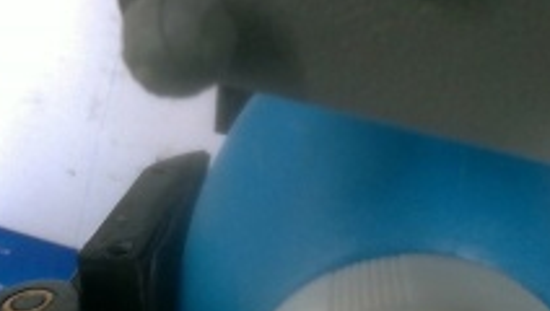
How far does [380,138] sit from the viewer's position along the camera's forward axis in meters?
0.07

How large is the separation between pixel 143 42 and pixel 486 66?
0.098 feet

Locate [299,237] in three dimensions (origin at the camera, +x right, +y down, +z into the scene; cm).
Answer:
(0.3, 1.1, 7.3)

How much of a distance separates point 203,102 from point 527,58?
303 millimetres

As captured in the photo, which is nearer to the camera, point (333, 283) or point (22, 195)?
point (333, 283)

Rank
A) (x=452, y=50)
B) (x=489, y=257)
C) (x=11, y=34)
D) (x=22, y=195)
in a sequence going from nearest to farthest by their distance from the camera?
(x=452, y=50), (x=489, y=257), (x=11, y=34), (x=22, y=195)

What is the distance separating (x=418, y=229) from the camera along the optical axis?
0.07 m

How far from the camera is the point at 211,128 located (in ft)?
1.14

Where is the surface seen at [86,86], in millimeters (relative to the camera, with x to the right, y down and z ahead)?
(-113, -42, 347)

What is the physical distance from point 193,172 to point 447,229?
1.98 inches

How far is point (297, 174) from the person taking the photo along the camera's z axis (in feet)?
0.25

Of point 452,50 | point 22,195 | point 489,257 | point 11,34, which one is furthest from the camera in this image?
point 22,195

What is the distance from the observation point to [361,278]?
0.07m

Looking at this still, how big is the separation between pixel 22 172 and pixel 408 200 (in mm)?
346

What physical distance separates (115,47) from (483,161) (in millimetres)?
301

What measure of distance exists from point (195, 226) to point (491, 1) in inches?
2.16

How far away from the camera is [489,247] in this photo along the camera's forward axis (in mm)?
69

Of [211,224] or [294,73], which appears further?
[211,224]

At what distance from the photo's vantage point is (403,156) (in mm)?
71

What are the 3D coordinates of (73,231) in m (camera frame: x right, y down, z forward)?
(-0.131, 0.050, 0.376)

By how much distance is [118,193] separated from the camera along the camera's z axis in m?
0.36

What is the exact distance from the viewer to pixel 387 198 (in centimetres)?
7.0

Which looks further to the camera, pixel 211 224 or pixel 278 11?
pixel 211 224
